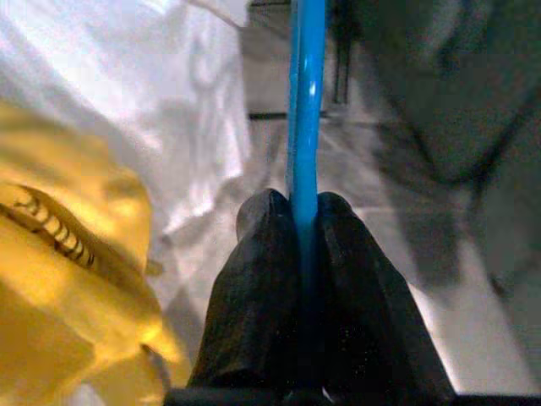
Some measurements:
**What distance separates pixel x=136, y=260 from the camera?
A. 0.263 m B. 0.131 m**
A

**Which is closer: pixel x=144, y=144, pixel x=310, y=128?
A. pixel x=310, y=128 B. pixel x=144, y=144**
A

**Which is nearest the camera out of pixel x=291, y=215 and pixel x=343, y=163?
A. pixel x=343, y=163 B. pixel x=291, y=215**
B

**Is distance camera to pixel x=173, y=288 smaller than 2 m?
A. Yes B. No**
A

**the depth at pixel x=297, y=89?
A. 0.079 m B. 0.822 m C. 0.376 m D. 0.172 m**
A

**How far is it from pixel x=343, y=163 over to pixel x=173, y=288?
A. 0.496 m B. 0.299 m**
A

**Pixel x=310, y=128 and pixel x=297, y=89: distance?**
0.009 m

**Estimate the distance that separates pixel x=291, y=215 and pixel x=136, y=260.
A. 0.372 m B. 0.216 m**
B

